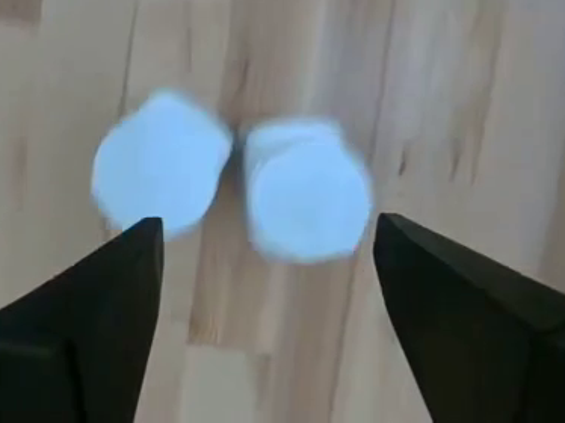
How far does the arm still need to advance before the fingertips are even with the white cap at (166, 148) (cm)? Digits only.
4.8

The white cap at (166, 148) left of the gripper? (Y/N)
Y

